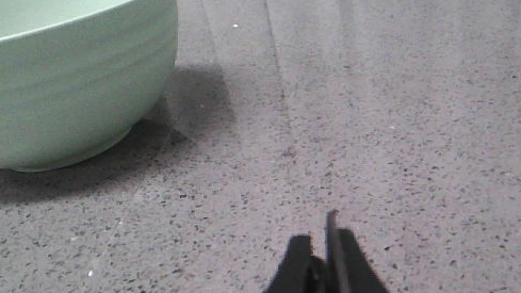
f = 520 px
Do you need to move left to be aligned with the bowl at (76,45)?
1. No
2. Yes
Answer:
2. Yes
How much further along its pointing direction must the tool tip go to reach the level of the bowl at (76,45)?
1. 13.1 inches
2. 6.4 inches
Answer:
2. 6.4 inches
